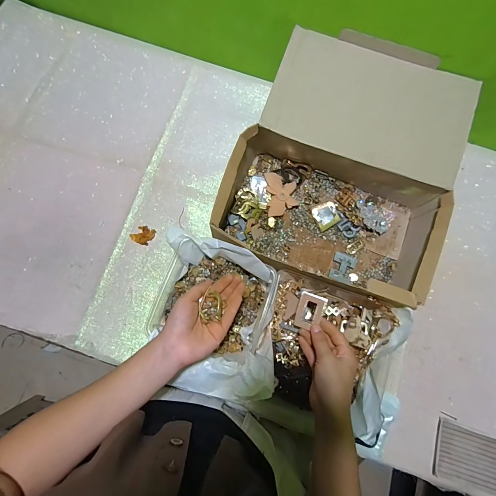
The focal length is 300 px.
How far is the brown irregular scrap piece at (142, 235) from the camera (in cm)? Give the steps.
Endpoints: (149, 227), (136, 243)
Physical size ≈ 3.6 cm
Size in the image = sqrt((149 - 136)^2 + (243 - 227)^2) = 21 px
Depth = focal length * physical size / size in the image = 300 * 3.6 / 21 = 51.4 cm
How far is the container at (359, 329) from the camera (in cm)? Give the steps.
Endpoints: (275, 293), (410, 334)
Physical size ≈ 21.9 cm
Size in the image = sqrt((410 - 275)^2 + (334 - 293)^2) = 141 px
Depth = focal length * physical size / size in the image = 300 * 21.9 / 141 = 46.6 cm
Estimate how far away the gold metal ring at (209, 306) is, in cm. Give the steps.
Endpoints: (209, 288), (209, 323)
Physical size ≈ 4.7 cm
Size in the image = 323 - 288 = 35 px
Depth = focal length * physical size / size in the image = 300 * 4.7 / 35 = 40.3 cm
